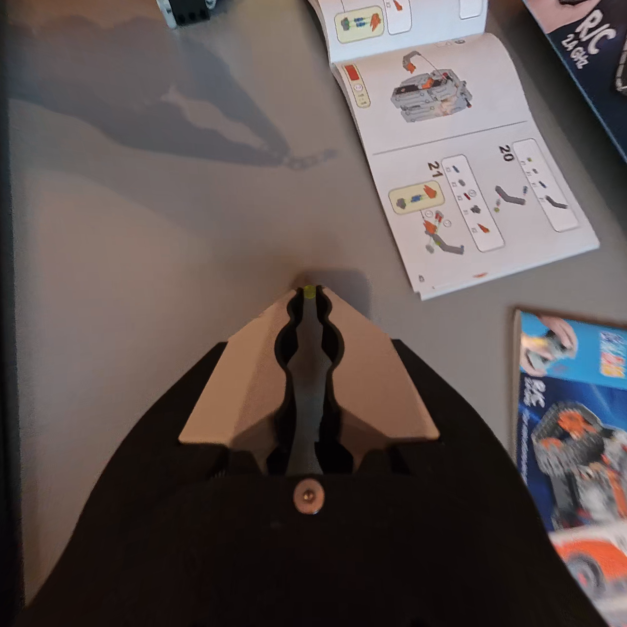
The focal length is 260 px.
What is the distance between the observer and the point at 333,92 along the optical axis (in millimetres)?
192

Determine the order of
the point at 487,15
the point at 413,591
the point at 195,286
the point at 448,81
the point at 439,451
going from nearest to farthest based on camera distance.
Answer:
the point at 413,591, the point at 439,451, the point at 195,286, the point at 448,81, the point at 487,15

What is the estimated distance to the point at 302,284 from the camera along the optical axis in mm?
162

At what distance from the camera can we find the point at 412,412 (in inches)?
2.77

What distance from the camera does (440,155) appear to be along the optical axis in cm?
17.9

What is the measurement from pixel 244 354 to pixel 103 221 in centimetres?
15.2

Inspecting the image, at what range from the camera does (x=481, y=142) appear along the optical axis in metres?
0.182

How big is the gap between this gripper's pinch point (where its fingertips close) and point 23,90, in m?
0.251

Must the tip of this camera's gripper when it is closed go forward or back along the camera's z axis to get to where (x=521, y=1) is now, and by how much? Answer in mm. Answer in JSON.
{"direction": "forward", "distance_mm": 59}

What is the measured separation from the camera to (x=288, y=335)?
10.2 cm

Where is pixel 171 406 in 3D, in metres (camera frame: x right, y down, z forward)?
(-0.039, 0.025, 0.072)

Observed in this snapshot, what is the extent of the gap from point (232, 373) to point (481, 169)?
206mm

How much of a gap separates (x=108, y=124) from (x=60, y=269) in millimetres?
107

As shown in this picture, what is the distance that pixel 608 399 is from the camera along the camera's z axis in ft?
0.485

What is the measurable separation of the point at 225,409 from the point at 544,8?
30.7 centimetres

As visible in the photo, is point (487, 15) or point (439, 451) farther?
point (487, 15)

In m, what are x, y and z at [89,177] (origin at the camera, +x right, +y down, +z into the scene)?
(-0.148, -0.089, 0.173)

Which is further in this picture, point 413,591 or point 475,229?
point 475,229

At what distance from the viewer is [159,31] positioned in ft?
0.656

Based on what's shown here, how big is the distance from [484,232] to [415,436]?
0.519 feet

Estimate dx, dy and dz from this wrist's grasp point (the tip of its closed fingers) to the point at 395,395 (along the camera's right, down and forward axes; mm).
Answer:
(25, 36, -78)

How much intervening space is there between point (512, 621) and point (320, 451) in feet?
0.371

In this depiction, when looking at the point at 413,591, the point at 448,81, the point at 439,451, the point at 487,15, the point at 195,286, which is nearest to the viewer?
the point at 413,591

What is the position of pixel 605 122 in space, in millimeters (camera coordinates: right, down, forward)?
(180, -117, 162)

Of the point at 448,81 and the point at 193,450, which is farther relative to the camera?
the point at 448,81

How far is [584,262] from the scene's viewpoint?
6.62 inches

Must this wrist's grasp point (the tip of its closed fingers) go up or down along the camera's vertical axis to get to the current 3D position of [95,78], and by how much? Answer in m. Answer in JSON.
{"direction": "up", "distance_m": 0.156}
